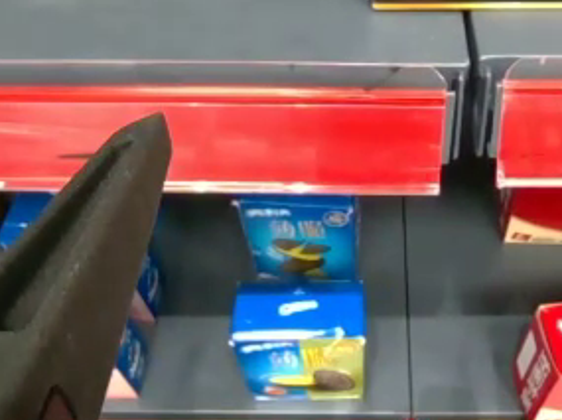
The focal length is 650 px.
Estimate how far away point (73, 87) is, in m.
0.230
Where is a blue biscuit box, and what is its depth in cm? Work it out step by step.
Location: (296, 225)
Opposite edges: (247, 238), (357, 238)
Apparent size = 357 - 247 = 110 px
Actual size ~ 9.2 cm
Distance = focal length * actual size / apparent size = 650 * 9.2 / 110 = 54.4 cm
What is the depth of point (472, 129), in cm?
24.6
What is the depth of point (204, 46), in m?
0.236
